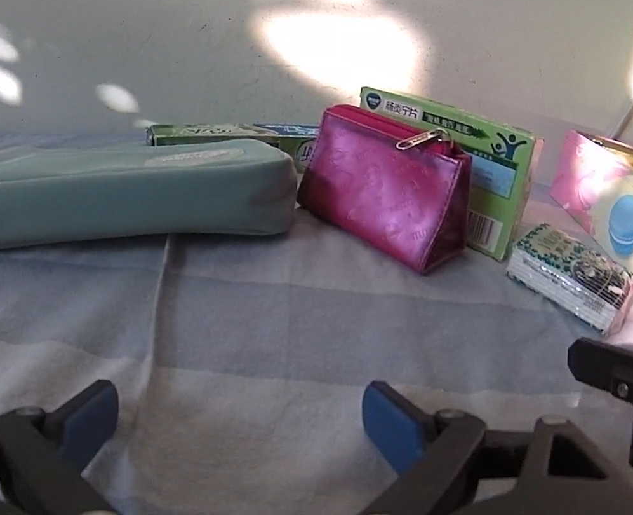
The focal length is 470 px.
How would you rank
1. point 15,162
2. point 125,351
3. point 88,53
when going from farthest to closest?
point 88,53, point 15,162, point 125,351

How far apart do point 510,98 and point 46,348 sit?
453 mm

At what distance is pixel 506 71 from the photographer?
41.8 centimetres

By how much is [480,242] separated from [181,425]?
21.6cm

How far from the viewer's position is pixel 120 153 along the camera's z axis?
0.26 meters

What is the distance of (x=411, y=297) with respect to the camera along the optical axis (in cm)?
23.6

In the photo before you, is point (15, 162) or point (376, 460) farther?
point (15, 162)

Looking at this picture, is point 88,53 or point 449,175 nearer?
point 449,175

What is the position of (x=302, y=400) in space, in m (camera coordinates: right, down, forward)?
(-0.004, 0.052, 0.169)

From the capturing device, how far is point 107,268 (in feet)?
0.72

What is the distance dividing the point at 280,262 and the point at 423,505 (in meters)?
0.19

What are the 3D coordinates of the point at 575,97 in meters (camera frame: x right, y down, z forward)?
(0.283, -0.169, 0.433)

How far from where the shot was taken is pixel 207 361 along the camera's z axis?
179 millimetres

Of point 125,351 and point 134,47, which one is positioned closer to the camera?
point 125,351

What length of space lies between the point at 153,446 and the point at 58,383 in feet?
0.15

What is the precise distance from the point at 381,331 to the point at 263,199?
3.65 inches

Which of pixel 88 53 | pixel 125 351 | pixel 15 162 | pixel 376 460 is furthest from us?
pixel 88 53

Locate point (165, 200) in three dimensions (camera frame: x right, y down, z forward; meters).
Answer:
(-0.076, -0.029, 0.230)

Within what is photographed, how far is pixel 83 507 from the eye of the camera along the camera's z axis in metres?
0.06

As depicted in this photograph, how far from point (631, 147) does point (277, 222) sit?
42.4 centimetres

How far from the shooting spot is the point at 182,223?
9.32 inches

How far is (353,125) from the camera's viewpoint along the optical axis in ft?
0.90

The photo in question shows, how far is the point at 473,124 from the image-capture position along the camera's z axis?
27.2 cm
